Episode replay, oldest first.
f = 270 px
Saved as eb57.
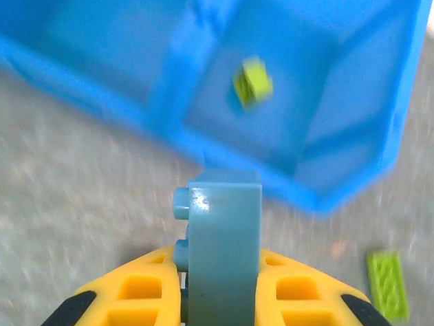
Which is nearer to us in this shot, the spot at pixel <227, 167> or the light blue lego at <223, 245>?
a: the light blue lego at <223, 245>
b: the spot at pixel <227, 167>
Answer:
a: the light blue lego at <223, 245>
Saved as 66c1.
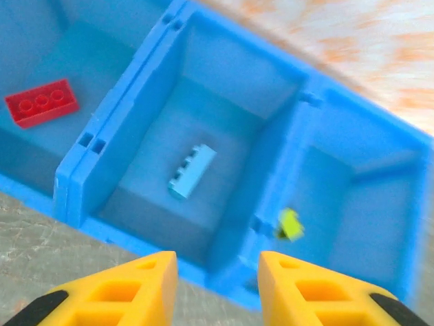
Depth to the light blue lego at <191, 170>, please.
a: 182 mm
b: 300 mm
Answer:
b: 300 mm
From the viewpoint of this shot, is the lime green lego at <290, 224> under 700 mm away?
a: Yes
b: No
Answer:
a: Yes
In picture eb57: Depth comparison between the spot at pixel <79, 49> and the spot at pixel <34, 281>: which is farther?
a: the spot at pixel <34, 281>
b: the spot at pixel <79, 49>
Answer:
b: the spot at pixel <79, 49>
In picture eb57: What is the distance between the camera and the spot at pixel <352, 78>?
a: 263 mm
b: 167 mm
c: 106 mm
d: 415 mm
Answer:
a: 263 mm
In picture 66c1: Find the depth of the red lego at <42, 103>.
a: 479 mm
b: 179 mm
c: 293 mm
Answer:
c: 293 mm
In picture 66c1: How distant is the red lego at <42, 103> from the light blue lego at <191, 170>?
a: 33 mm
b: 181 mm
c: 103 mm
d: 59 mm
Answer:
b: 181 mm
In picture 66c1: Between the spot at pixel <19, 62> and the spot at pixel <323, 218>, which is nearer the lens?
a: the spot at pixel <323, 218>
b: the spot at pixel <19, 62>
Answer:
b: the spot at pixel <19, 62>
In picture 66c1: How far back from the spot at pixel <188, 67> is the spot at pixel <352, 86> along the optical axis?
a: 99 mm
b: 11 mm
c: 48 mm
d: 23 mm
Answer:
a: 99 mm
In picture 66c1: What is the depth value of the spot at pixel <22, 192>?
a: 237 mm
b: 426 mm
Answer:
a: 237 mm
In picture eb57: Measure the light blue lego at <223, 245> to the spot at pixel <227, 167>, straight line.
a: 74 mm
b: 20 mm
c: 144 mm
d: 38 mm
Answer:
c: 144 mm
